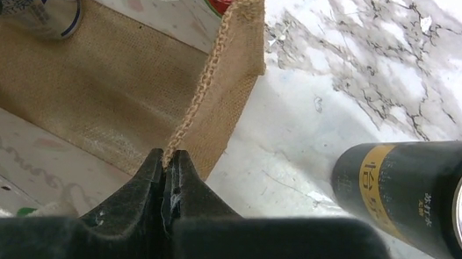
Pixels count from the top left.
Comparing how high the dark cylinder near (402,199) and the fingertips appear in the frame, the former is lower.
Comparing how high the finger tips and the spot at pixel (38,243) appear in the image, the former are higher.
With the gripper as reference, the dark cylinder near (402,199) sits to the right.
